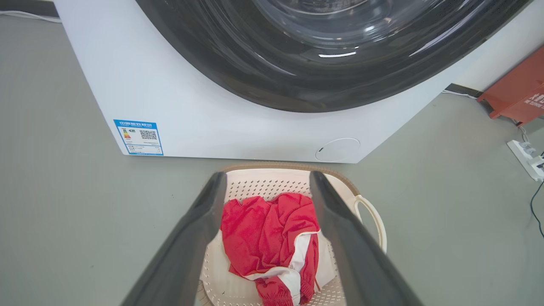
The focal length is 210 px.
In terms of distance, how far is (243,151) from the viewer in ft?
1.56

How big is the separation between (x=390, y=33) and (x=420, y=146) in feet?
2.33

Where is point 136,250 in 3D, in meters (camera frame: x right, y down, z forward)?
(-0.251, 0.164, 0.382)

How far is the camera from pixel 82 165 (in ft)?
1.41

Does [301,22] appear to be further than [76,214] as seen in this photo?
No

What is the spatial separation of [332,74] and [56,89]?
66.2 cm

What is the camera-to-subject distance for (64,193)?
1.286 ft

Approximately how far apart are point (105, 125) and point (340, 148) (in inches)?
22.27

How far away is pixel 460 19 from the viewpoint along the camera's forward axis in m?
0.27

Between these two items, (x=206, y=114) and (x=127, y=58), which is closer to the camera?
(x=127, y=58)

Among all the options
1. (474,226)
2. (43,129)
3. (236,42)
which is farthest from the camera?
(474,226)

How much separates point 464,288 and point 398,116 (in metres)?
0.54

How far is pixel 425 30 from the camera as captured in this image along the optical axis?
29.2 centimetres

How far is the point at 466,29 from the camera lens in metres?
0.28

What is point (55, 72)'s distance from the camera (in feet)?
1.73

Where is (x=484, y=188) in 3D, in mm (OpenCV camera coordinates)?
(899, 112, 845)

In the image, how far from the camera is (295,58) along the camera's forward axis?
0.30 m

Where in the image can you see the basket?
(376,212)
